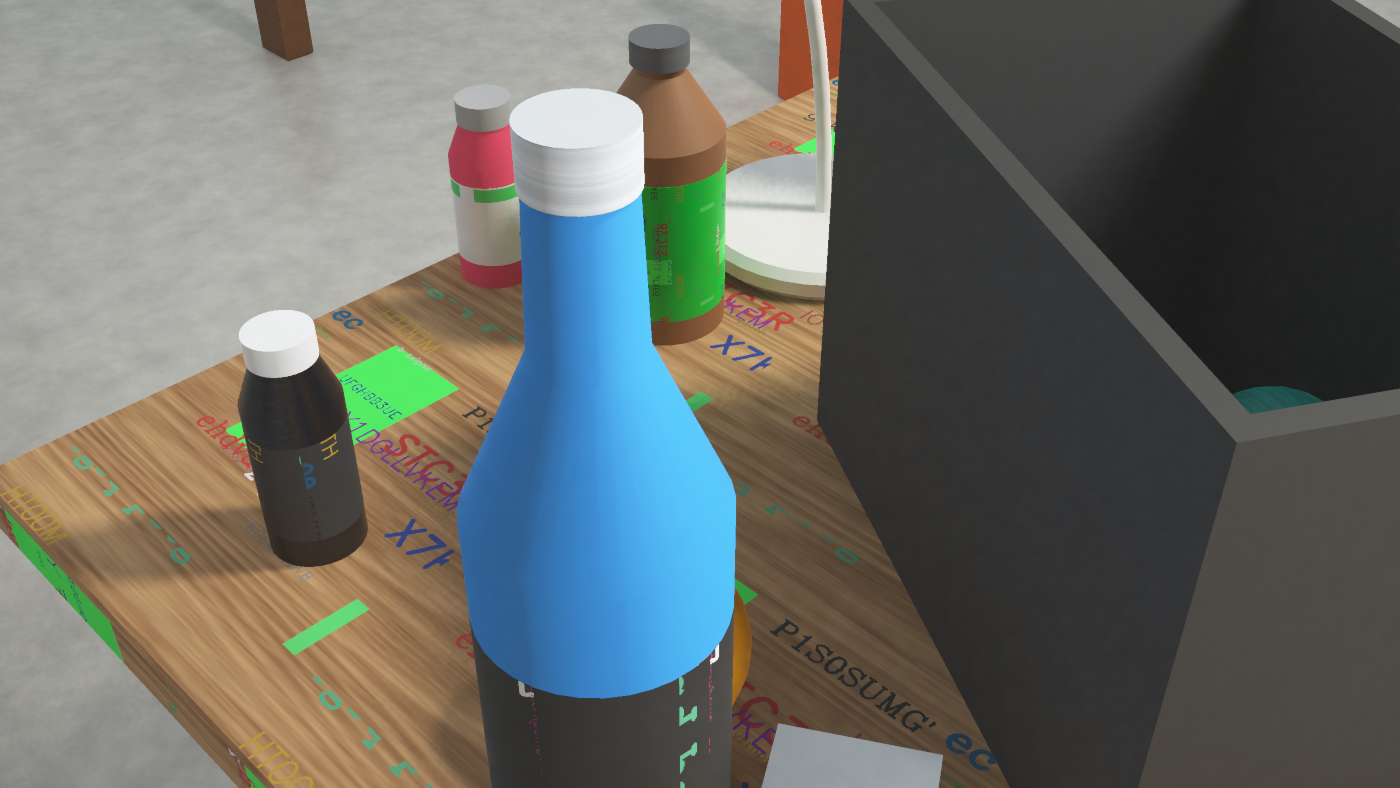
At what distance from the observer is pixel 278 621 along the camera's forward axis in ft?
2.027

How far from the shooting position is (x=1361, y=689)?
0.446 meters

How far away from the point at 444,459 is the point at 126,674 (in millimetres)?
1043

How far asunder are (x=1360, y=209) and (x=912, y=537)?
8.90 inches

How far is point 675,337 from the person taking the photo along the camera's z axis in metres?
0.778

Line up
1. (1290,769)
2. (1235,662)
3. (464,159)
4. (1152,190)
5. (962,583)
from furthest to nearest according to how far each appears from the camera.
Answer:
1. (464,159)
2. (1152,190)
3. (962,583)
4. (1290,769)
5. (1235,662)

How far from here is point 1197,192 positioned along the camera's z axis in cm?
69.3

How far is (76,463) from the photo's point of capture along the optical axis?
701 mm

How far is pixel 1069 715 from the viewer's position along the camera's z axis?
48.8 centimetres

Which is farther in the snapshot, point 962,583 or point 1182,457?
point 962,583

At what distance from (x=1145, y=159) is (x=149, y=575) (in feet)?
1.593

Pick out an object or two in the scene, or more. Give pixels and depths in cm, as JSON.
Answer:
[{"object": "bottle", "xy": [679, 186], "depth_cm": 72.4}]

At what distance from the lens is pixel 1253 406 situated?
1.859ft

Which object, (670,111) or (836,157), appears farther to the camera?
(670,111)

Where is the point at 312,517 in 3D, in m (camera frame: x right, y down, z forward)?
(-0.167, 0.053, 0.628)

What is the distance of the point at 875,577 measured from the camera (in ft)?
2.099

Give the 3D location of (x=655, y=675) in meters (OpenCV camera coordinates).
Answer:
(-0.012, 0.075, 0.389)

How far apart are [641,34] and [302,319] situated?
0.227 m
